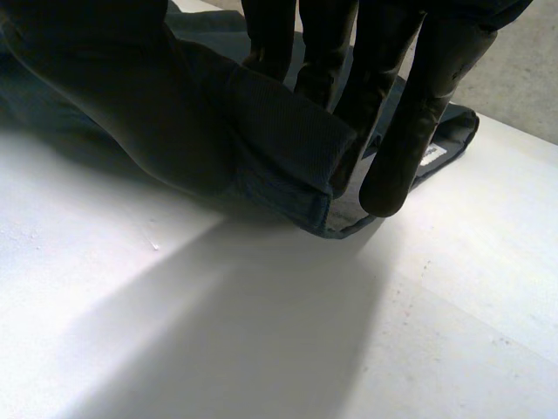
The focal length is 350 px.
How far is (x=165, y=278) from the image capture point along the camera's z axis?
13.5 cm

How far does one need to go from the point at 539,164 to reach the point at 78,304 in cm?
48.7

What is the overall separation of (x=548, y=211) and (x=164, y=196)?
312 mm

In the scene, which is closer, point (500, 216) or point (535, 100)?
point (500, 216)

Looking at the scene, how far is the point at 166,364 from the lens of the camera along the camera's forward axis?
4.40 inches

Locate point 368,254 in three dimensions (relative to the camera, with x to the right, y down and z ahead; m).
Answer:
(0.049, 0.025, 0.182)

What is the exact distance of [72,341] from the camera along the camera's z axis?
0.110 m

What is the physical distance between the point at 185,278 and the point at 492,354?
13.5 cm

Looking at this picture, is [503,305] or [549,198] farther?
[549,198]

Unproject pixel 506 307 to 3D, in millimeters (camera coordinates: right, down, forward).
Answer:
(118, 52, 175)

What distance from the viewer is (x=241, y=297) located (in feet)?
0.453

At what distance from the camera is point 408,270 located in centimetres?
17.9

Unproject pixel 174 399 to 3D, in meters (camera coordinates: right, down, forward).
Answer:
(-0.031, 0.059, 0.104)

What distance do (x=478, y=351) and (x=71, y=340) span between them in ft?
0.522

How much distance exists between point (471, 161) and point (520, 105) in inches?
12.67

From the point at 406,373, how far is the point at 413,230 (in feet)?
0.337

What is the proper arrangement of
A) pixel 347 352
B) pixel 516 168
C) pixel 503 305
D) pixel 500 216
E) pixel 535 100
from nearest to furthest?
pixel 347 352 < pixel 503 305 < pixel 500 216 < pixel 516 168 < pixel 535 100

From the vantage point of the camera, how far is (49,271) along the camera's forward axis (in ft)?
0.414

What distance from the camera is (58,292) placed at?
4.76 inches

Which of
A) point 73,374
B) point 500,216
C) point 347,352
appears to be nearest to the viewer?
point 73,374

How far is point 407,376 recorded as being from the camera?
0.424ft

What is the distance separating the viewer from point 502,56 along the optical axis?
1.795ft

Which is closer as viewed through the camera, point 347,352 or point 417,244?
point 347,352
